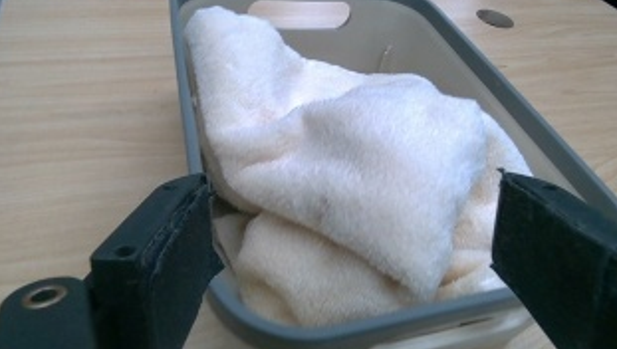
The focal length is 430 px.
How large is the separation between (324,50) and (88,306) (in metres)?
0.328

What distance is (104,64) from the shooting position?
36.3cm

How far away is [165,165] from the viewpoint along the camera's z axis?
11.71 inches

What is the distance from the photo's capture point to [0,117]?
11.96 inches

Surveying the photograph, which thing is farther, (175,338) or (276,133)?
(276,133)

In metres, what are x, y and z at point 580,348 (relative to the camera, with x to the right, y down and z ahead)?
(0.047, 0.030, 0.074)

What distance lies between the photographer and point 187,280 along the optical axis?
8.3 centimetres

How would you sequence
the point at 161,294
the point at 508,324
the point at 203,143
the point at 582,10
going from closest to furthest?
the point at 161,294, the point at 508,324, the point at 203,143, the point at 582,10

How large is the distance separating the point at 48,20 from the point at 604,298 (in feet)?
1.525

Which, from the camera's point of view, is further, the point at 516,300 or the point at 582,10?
the point at 582,10

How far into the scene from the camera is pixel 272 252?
7.53 inches

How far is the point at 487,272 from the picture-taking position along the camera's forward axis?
18.0 cm

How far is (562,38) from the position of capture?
54.1 cm

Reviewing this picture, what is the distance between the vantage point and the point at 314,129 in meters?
0.204

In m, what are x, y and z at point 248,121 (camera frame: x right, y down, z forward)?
(-0.030, -0.027, 0.219)

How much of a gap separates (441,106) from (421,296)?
91 millimetres

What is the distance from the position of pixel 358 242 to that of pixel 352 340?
0.123 ft

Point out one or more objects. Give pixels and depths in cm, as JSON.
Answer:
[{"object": "towel", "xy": [356, 125], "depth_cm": 19.0}]
